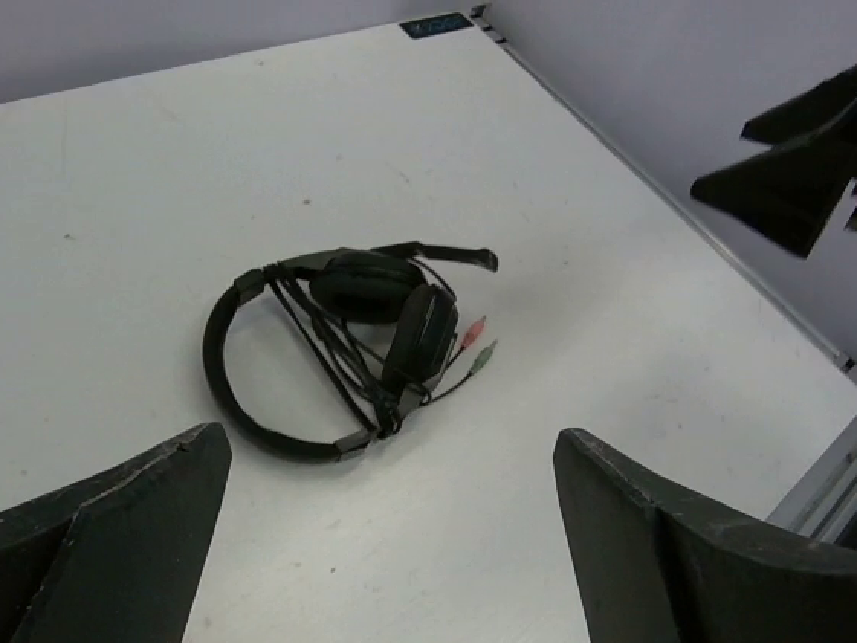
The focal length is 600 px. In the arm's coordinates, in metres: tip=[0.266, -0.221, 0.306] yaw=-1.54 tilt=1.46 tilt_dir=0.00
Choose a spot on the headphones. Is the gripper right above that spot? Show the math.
Headphones: pixel (379, 286)
Going straight down, the gripper lands at: (288, 631)
Error right in the image ~ 0.037 m
Error up in the image ~ 0.237 m
Image right, in the arm's axes = (cos(yaw), sin(yaw)) = (cos(-1.54), sin(-1.54)) = (0.031, -1.000)
Image up, in the arm's axes = (-sin(yaw), cos(yaw)) = (1.000, 0.031)
Move = error right * image right + error up * image up = 0.037 * (0.031, -1.000) + 0.237 * (1.000, 0.031) = (0.238, -0.030) m
Goal = tip + move = (0.266, -0.221) + (0.238, -0.030) = (0.504, -0.251) m
Distance to move = sqrt(0.238**2 + (-0.030)**2) = 0.240 m
Lined up (within 0.02 m)? 0.240 >= 0.02, so no
